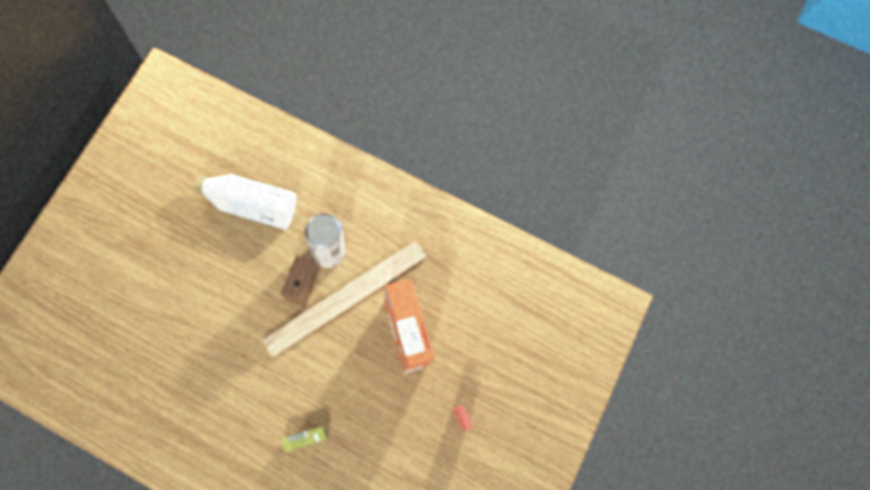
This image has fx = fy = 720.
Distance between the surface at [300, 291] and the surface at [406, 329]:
7 inches
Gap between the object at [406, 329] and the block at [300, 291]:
4 inches
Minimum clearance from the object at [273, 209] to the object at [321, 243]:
2 inches
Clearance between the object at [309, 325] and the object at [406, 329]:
1 inch
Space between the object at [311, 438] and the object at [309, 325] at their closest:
5 inches
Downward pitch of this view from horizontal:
75°
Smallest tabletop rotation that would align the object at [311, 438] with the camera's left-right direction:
18°
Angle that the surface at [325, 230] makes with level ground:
0°
